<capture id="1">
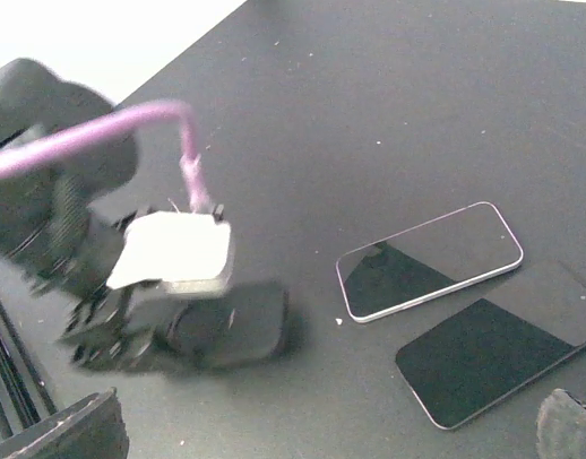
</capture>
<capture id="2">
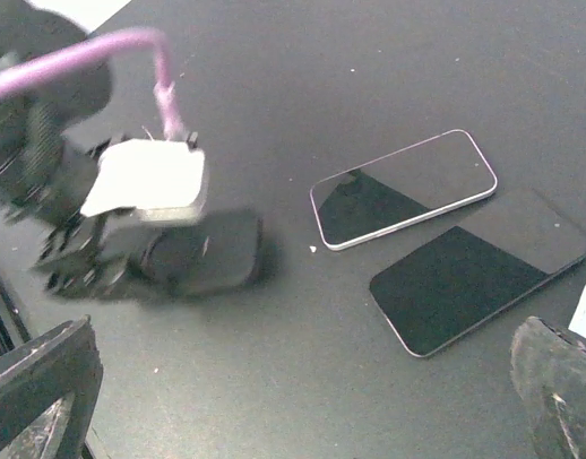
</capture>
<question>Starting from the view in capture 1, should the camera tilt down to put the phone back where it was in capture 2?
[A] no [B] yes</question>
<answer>B</answer>
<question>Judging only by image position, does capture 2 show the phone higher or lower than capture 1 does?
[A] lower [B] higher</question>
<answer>B</answer>
